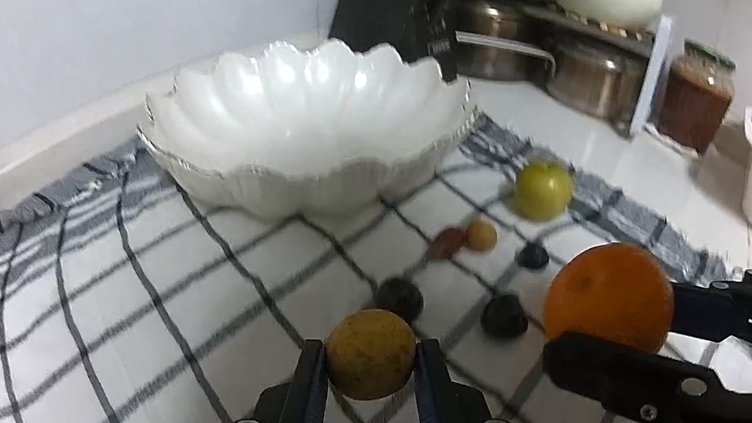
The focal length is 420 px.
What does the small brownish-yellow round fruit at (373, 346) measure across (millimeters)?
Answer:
roughly 24mm
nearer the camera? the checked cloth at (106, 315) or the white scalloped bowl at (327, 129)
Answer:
the checked cloth
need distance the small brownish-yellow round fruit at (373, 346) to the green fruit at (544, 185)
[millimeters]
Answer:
roughly 240mm
